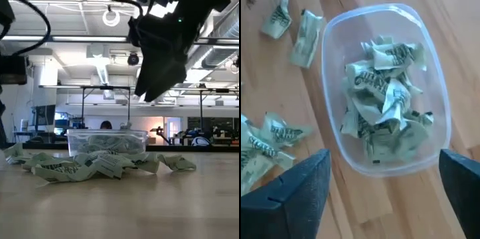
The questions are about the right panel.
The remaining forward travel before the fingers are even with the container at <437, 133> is 10.1 cm.
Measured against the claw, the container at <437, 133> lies right.
